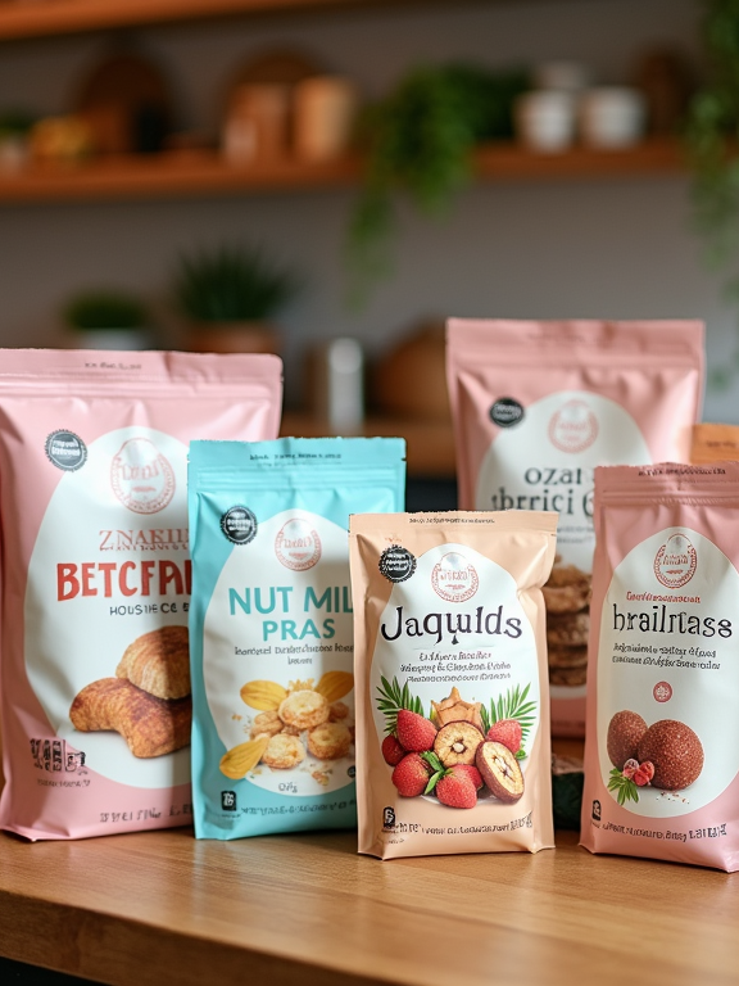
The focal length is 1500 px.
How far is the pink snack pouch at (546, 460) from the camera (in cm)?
100.0
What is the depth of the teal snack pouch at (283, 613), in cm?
86.4
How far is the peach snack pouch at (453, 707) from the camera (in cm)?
83.2
